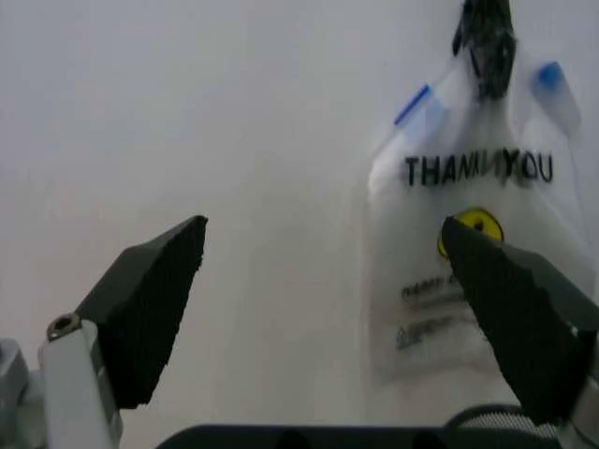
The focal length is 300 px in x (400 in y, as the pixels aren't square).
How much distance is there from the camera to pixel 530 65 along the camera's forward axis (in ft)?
1.400

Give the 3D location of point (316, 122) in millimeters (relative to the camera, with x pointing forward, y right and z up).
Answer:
(435, 26, 113)

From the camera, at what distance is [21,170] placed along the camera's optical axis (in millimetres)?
439

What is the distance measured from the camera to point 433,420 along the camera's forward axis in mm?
545

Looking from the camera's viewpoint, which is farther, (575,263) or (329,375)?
(329,375)

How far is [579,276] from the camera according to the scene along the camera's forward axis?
40.9 cm

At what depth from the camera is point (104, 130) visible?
0.429 m

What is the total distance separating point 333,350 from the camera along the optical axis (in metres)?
0.516

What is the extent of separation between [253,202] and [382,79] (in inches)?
8.98

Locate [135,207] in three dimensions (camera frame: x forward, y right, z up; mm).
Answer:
(455, -248, 22)

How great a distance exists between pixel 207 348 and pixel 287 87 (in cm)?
34.2

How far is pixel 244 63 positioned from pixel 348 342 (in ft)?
1.204

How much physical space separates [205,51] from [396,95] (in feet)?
0.886

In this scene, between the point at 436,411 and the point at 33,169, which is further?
the point at 436,411

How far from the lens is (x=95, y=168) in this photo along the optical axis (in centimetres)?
44.1

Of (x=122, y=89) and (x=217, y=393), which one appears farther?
(x=217, y=393)

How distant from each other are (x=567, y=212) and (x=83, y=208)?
69.2 centimetres

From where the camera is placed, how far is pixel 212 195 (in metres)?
0.454

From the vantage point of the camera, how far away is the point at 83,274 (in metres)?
0.477

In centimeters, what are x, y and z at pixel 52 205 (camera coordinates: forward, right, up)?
(45.1, -37.1, 2.4)

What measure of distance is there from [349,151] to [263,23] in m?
0.177
